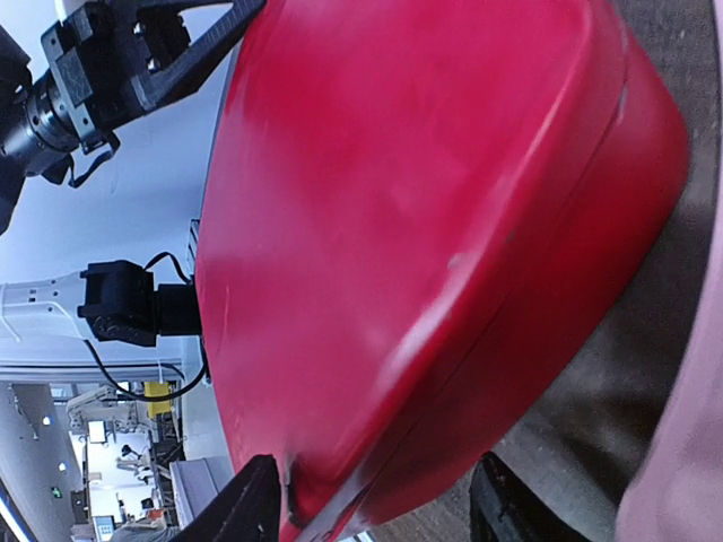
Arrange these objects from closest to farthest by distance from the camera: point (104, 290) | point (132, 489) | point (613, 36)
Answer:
1. point (613, 36)
2. point (104, 290)
3. point (132, 489)

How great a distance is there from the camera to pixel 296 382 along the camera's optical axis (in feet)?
0.31

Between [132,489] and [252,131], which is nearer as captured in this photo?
[252,131]

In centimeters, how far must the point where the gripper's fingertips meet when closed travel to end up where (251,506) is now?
3.4

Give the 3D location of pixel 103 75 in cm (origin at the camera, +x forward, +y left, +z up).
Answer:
(13.8, 12.7, 9.3)

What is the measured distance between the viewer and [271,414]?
106 millimetres

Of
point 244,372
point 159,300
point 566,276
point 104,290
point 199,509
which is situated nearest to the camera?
point 566,276

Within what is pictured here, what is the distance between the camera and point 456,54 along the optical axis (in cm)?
5.9

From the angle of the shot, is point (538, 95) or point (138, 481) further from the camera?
point (138, 481)

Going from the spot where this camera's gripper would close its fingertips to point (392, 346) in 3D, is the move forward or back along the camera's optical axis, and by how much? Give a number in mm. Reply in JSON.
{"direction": "back", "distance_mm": 26}

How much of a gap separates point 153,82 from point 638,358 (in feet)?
0.73

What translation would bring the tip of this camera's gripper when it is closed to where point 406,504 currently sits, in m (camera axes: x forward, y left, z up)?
(0.018, -0.011, -0.024)

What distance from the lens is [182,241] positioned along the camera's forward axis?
0.60 metres

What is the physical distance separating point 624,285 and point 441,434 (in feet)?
0.20

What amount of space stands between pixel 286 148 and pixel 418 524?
0.540ft

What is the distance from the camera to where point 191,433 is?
0.66 metres

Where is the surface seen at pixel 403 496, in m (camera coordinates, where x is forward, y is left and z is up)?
(0.102, -0.011, -0.069)

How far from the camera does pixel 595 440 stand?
3.51 inches

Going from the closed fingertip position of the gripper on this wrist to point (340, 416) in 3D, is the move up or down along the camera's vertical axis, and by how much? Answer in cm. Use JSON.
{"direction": "up", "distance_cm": 2.4}

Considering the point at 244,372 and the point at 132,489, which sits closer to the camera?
the point at 244,372

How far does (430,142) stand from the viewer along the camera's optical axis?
6.3cm

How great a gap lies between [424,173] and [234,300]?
10.5 cm

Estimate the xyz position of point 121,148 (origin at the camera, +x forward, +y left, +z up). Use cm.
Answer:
(48.3, 37.5, 18.3)

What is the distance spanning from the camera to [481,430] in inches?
3.80

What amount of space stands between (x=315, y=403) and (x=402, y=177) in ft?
0.18

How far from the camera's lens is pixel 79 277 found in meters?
0.33
